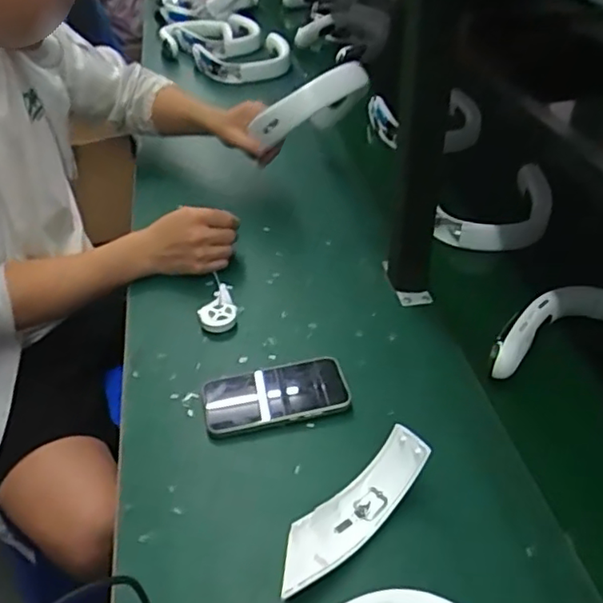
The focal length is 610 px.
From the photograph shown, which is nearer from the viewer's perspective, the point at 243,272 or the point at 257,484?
the point at 257,484

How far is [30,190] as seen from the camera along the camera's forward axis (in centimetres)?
88.4

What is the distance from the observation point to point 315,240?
911 millimetres

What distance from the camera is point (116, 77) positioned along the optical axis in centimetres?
105.6

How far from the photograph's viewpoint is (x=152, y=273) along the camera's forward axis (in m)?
0.840

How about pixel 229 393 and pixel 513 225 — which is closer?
pixel 229 393

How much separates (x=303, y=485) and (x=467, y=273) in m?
0.475

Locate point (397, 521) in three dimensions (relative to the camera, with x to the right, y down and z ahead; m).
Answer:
(0.085, 0.196, 0.545)

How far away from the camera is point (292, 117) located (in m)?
0.919

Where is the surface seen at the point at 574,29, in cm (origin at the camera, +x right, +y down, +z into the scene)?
(56.8, -56.6, 127.2)

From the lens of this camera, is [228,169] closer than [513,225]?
No

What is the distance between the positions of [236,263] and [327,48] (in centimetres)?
113.3

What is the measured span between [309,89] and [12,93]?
42.7 centimetres

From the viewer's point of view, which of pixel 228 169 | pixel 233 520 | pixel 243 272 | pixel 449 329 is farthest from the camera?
pixel 228 169

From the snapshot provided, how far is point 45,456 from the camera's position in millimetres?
806

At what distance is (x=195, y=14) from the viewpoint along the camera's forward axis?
1826 millimetres

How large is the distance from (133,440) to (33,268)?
33.1 cm

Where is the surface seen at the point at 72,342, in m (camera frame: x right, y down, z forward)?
(-0.389, 0.070, 1.038)

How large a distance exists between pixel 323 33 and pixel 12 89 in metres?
1.062

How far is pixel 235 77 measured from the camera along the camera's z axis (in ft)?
4.773

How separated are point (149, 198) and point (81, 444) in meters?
0.533

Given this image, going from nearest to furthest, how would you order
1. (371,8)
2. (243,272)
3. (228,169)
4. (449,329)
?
(449,329), (243,272), (228,169), (371,8)

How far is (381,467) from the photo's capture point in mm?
567
